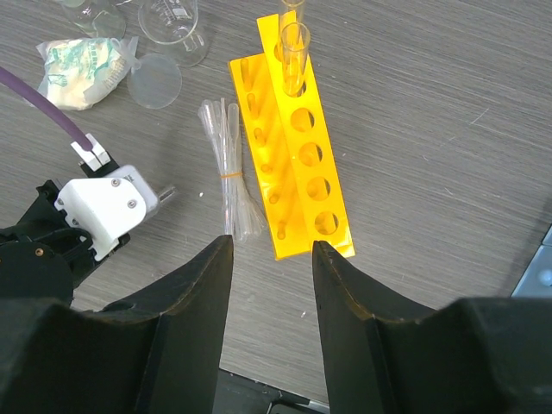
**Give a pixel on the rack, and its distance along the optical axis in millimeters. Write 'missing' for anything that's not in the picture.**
[297, 155], 302 millimetres

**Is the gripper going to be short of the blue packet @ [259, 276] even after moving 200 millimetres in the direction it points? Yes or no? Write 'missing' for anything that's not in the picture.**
missing

